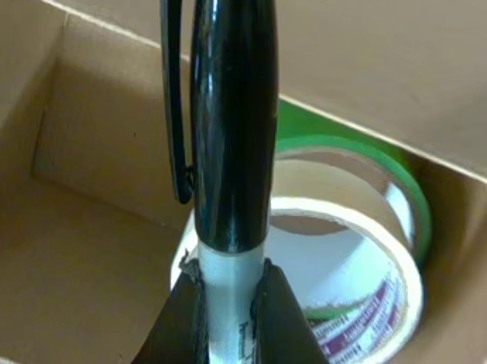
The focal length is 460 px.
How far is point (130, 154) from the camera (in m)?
0.24
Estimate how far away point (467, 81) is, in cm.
11.5
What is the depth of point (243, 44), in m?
0.06
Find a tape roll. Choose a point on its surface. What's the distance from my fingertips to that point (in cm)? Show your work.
Where the fingertips would meet: pixel (233, 288), depth ≈ 9.5 cm
Tape roll: pixel (349, 267), depth ≈ 19.4 cm
Ahead = object depth − fingertip depth = 19.4 − 9.5 = 9.9 cm
Right of the fingertips ≈ 4.9 cm
Down from the fingertips ≈ 2.8 cm
Total distance = √(ahead² + right² + down²) = √(9.9² + 4.9² + 2.8²) = 11.4 cm
